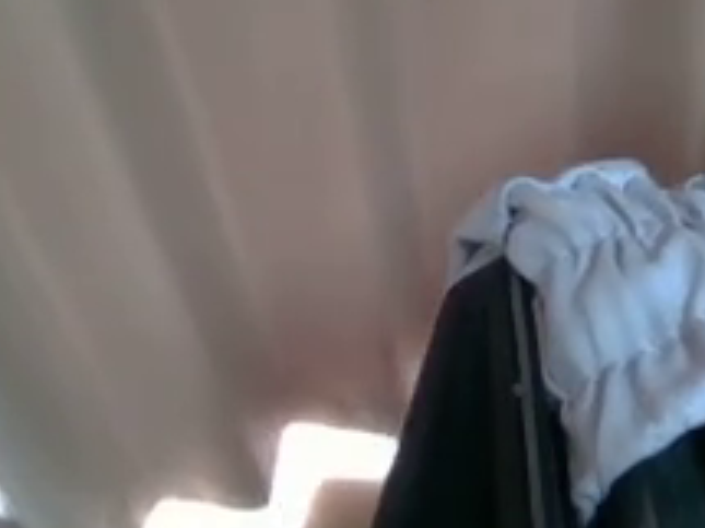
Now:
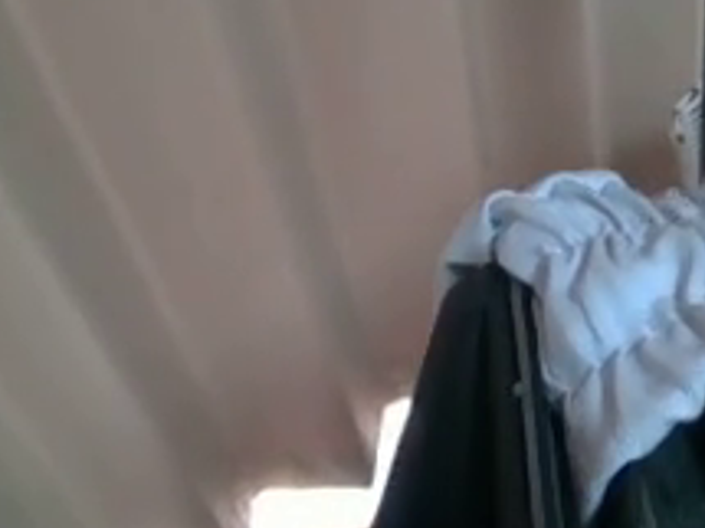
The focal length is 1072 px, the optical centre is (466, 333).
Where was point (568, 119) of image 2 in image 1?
[671, 90]
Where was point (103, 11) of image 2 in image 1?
out of view
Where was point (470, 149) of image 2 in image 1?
[567, 102]
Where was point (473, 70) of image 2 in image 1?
[577, 29]
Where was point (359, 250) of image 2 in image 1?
[432, 197]
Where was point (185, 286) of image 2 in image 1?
[253, 207]
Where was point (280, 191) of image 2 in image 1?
[362, 125]
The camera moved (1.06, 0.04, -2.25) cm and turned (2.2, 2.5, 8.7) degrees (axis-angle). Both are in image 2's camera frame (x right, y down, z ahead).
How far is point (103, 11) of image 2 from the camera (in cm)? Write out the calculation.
Match in image 1: out of view, so can't triangulate
Depth by eye ≈ 75.3 cm
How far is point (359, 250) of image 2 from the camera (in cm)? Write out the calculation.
Match in image 1: (432, 197)
Lens distortion: small
Without the rotation = (432, 197) rotated by (-2.2, -2.5, -8.7) degrees = (368, 248)
Parallax in x = 368 - 359 = 9 px, too small to triangulate
Depth by eye ≈ 104.2 cm
